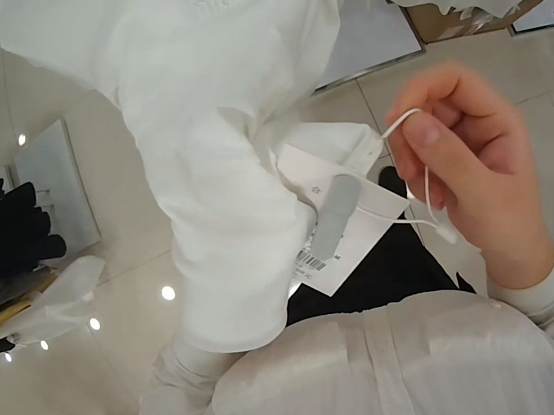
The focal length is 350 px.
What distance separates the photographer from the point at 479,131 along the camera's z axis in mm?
138

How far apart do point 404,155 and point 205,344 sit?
0.17 metres

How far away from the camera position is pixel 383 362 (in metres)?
0.21

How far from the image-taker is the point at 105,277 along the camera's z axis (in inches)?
60.02

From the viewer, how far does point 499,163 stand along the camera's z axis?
13.4cm

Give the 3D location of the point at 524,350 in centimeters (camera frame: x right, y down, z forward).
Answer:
(16.5, 9.6, 17.4)

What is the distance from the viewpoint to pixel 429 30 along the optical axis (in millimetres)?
1061

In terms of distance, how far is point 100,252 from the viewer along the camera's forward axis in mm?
1503

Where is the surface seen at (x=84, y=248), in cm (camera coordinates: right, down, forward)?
(-95.9, 19.0, 151.4)

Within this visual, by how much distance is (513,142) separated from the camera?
129 millimetres

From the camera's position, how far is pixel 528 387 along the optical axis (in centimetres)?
15.1

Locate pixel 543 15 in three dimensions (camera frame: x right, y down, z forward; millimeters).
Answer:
(1161, -902, 1028)

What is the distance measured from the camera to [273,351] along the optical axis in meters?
0.24
